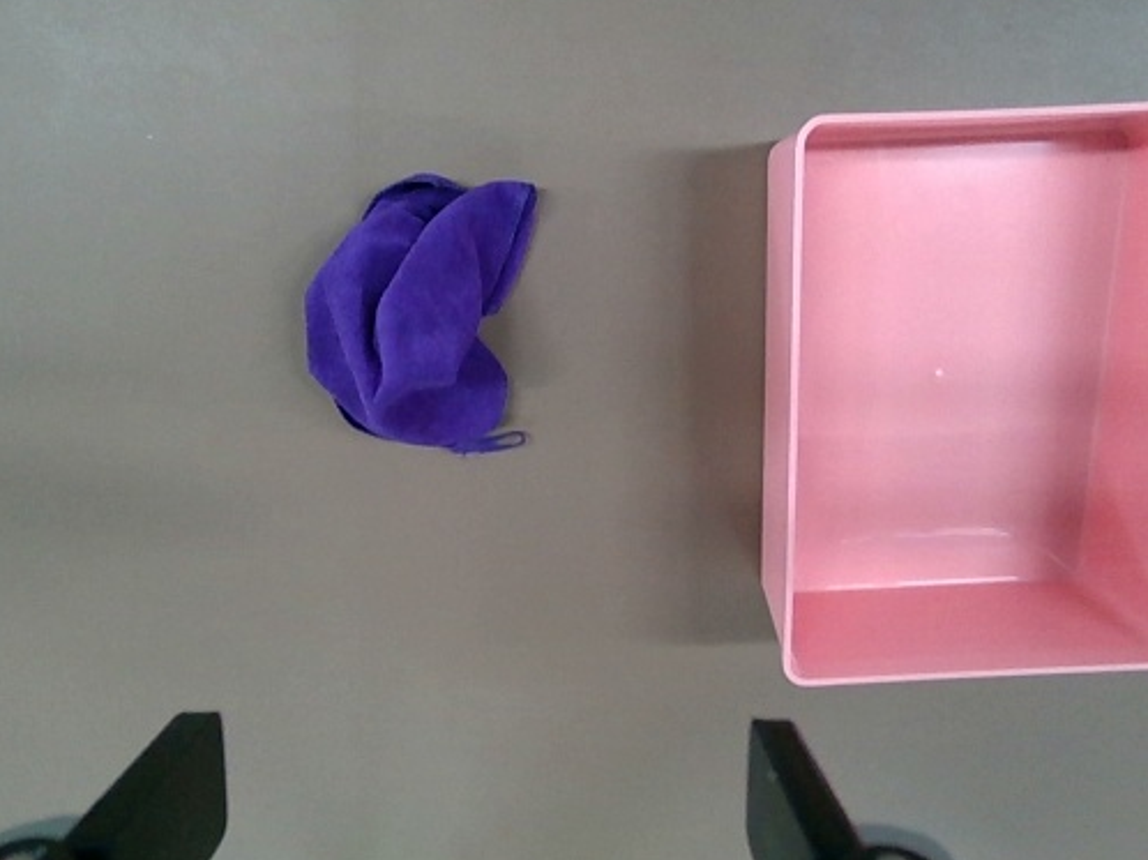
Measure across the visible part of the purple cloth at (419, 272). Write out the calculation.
True size ≈ 16.3 cm
Edge pixels: (411, 443), (425, 174)
Apparent size = √((425 − 411)² + (443 − 174)²) = 269 px
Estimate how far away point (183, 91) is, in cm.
53.0
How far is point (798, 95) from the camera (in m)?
0.532
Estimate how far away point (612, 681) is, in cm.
63.5
